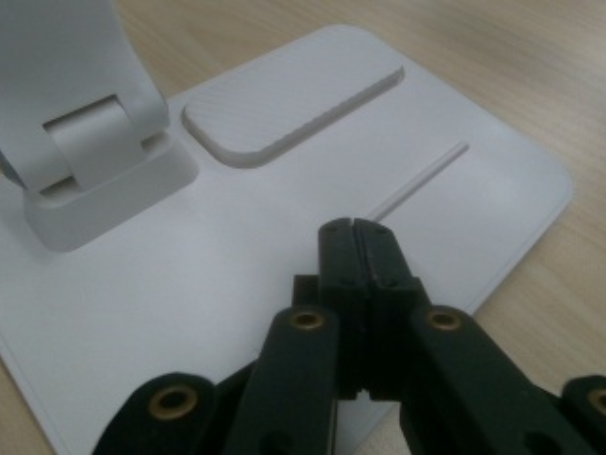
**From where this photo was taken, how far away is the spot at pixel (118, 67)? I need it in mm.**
101 mm

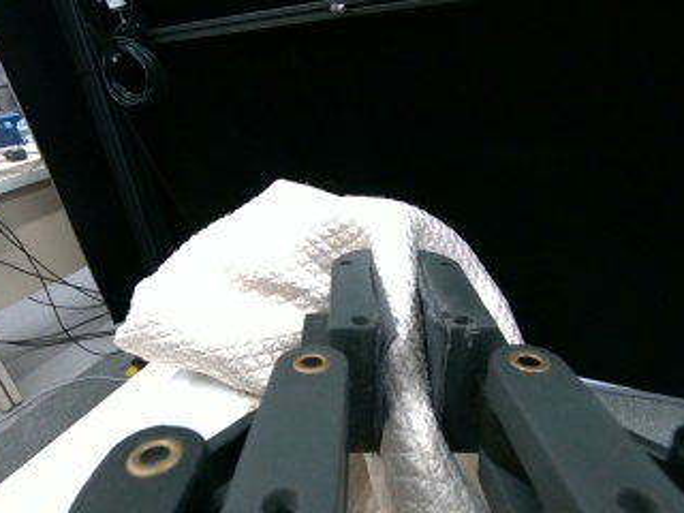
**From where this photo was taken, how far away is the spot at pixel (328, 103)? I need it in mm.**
1095 mm

